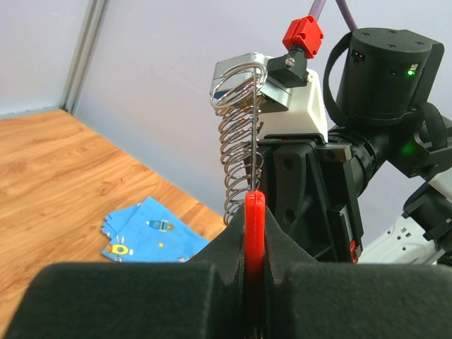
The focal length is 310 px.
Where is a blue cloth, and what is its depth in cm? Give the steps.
Location: (152, 238)
Edge pixels: (102, 229), (190, 229)
Size in pixels = 190 - 102 = 88 px
True size ≈ 17.0 cm
Depth = focal length * true size / size in pixels = 310 * 17.0 / 88 = 59.9 cm
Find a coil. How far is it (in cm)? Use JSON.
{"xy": [246, 165], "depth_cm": 15.7}
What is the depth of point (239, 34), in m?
0.704
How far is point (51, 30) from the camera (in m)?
0.685
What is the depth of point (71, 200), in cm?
58.7
